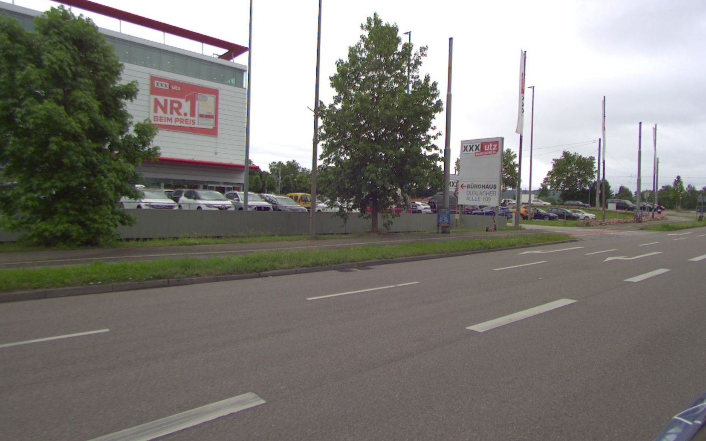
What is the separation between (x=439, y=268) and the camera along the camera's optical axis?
11277mm

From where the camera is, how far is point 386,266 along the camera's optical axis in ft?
38.4

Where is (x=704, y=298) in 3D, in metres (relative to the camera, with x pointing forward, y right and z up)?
(7.33, 5.99, -1.28)

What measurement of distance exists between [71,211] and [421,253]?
10.3m

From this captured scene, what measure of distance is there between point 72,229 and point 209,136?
66.5 meters

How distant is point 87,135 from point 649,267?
51.0 feet

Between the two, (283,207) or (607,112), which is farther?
(607,112)

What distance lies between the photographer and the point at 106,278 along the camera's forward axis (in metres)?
7.93

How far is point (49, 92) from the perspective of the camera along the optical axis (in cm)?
1066

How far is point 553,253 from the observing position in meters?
14.8

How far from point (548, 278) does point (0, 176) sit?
50.8ft

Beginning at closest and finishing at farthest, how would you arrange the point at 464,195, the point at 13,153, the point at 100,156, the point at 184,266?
the point at 184,266 → the point at 13,153 → the point at 100,156 → the point at 464,195

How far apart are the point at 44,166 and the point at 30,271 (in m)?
6.63

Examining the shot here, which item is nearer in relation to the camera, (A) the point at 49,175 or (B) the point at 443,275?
(B) the point at 443,275

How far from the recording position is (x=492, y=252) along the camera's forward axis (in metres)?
15.4

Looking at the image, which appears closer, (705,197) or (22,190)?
(22,190)

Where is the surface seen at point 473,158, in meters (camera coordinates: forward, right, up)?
(27.92, 7.94, 3.92)

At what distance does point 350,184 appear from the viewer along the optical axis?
1858cm

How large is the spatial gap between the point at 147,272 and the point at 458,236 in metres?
14.4

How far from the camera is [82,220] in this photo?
39.3 ft

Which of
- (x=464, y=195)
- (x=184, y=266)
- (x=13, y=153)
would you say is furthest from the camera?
(x=464, y=195)

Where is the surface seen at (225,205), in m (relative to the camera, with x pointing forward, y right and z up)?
(22.22, -6.71, 0.78)

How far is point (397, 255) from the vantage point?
1296 centimetres
